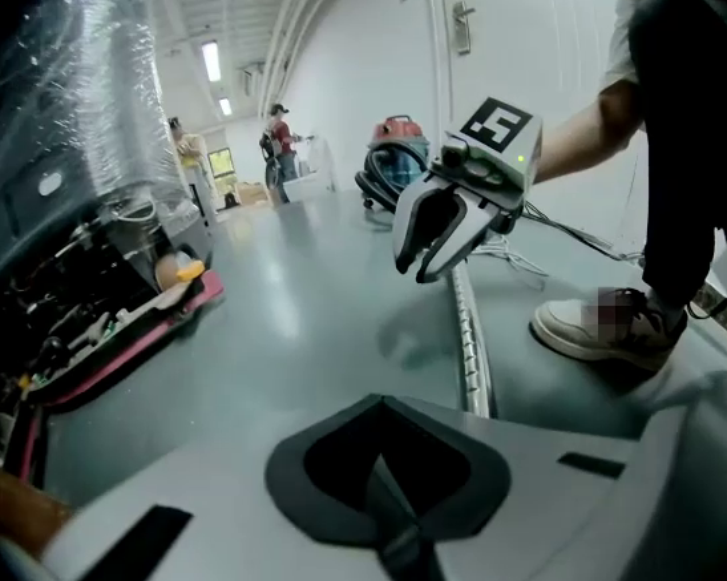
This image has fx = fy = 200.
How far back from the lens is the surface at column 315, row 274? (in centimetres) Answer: 50 centimetres.
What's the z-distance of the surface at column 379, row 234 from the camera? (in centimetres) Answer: 71 centimetres.
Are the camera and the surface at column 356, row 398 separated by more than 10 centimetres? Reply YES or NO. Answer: YES.
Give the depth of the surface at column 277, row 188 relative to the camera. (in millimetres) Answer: 2798 millimetres.
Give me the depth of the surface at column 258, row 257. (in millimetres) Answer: 662 millimetres.
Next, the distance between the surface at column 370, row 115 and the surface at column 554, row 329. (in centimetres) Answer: 207 centimetres.
